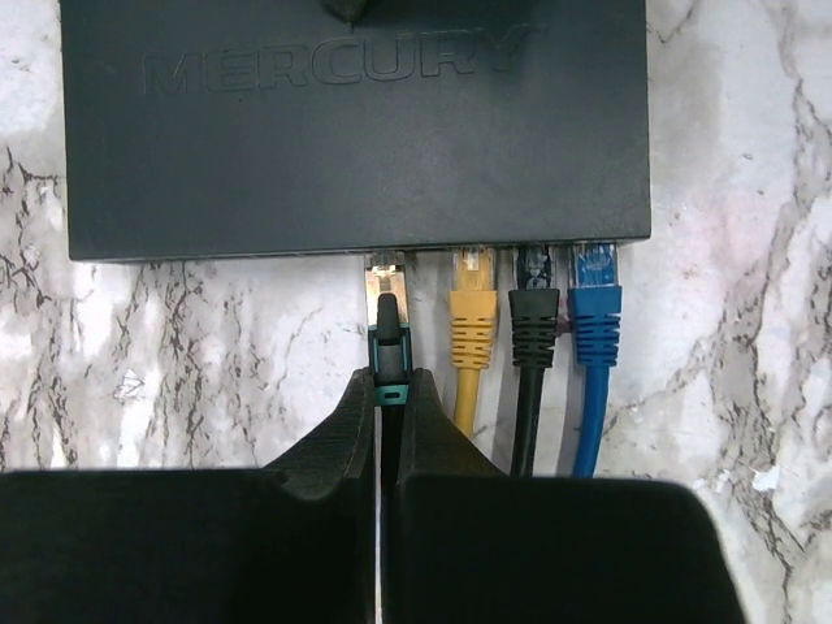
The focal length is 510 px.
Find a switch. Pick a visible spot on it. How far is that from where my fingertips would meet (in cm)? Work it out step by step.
Where the fingertips would meet: pixel (397, 382), depth ≈ 14.9 cm
Switch: pixel (351, 144), depth ≈ 13.4 cm
Forward = object depth - fingertip depth = 13.4 - 14.9 = -1.5 cm
Right of the fingertips ≈ -1.1 cm
Down from the fingertips ≈ -6.4 cm
Straight-line distance = sqrt(forward^2 + right^2 + down^2) = sqrt((-1.5)^2 + (-1.1)^2 + (-6.4)^2) = 6.7 cm
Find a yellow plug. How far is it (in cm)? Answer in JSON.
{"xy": [472, 320], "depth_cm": 14.3}
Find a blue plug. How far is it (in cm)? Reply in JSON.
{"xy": [596, 320], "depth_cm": 14.1}
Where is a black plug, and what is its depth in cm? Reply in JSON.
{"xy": [534, 320], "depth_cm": 14.1}
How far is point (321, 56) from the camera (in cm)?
13.4
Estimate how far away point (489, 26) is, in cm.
13.1
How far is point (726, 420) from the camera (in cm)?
15.0
